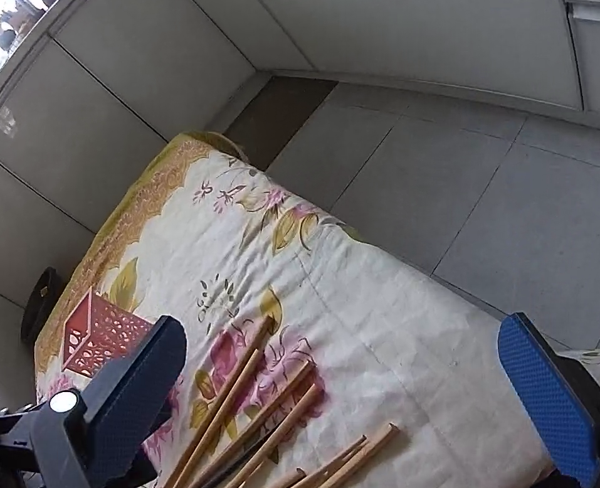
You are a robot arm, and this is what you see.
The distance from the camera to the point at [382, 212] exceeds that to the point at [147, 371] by 662 millimeters.
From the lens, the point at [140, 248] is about 597 millimeters away.
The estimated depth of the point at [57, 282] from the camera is 999 millimeters.
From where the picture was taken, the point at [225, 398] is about 329 millimeters away.
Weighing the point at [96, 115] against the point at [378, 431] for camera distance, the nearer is the point at [378, 431].
